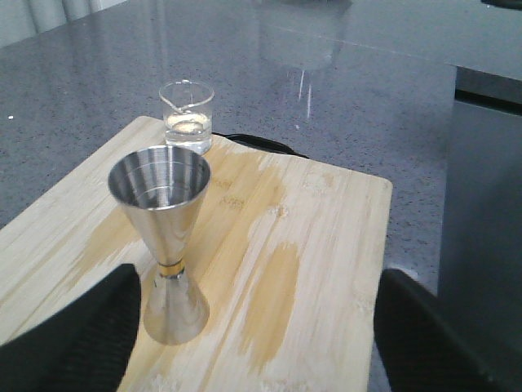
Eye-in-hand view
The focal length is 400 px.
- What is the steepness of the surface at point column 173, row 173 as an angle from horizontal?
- 61°
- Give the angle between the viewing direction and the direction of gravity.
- 49°
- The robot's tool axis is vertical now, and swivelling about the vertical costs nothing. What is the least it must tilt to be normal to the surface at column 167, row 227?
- 76°
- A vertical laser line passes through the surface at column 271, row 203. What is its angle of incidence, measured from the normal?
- 1°
